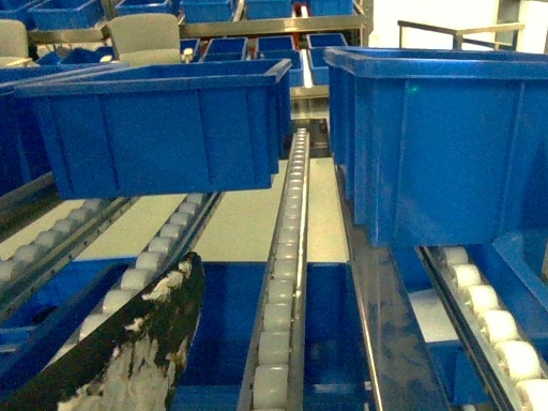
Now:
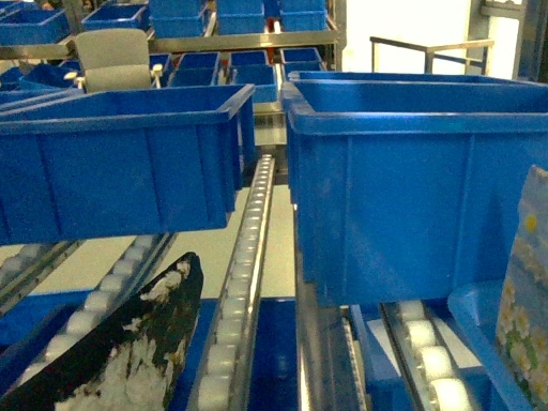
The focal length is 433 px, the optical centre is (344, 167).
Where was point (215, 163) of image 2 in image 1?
[262, 125]
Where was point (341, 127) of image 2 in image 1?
[400, 71]
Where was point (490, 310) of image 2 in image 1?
[535, 255]
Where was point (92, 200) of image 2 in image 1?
[147, 159]
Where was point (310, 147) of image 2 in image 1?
[368, 92]
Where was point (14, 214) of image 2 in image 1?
[77, 170]
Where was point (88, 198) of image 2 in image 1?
[143, 157]
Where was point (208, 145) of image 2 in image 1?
[255, 107]
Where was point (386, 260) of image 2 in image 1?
[436, 204]
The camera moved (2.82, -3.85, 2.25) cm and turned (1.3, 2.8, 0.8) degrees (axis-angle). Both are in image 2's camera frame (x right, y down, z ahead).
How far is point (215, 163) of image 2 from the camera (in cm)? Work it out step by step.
Same point in image 1: (262, 125)
Lens distortion: small
With the camera's turn undone = (262, 125) rotated by (-1.3, -2.8, -0.8) degrees = (240, 136)
Shift in y = 136 − 163 = -27 px
Pixels from centre = 136 − 167 = -31 px
Depth = (focal length × move down − pixels from centre × move ahead) ÷ shift = (433 × (-3.85) − (-31) × 2.25) ÷ (-27) = (-1667.05 − (-69.75)) ÷ (-27) = -1597.3 ÷ (-27) = 59.2 cm
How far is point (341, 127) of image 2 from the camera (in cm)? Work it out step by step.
Same point in image 1: (400, 71)
Lens distortion: small
With the camera's turn undone = (400, 71) rotated by (-1.3, -2.8, -0.8) degrees = (377, 81)
Shift in y = 81 − 127 = -46 px
Pixels from centre = 81 − 167 = -86 px
Depth = (focal length × move down − pixels from centre × move ahead) ÷ shift = (433 × (-3.85) − (-86) × 2.25) ÷ (-46) = (-1667.05 − (-193.5)) ÷ (-46) = -1473.55 ÷ (-46) = 32.0 cm
